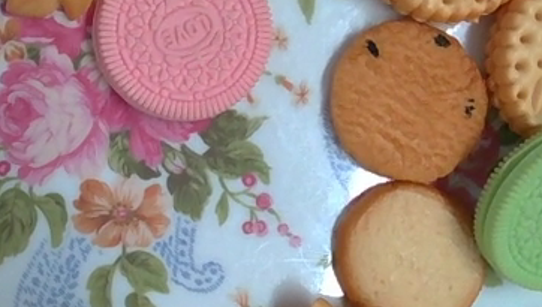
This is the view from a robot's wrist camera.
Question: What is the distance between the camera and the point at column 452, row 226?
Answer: ~0.186 m

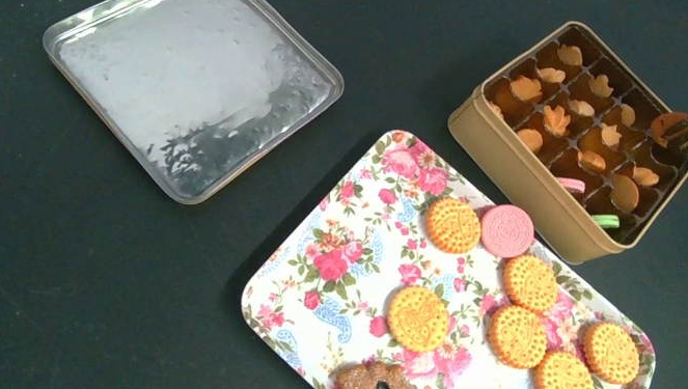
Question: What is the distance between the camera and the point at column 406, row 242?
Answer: ~0.373 m

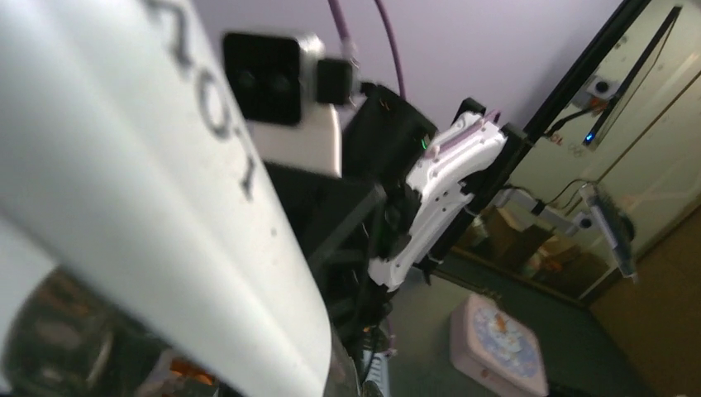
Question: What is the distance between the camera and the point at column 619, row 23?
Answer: ~0.613 m

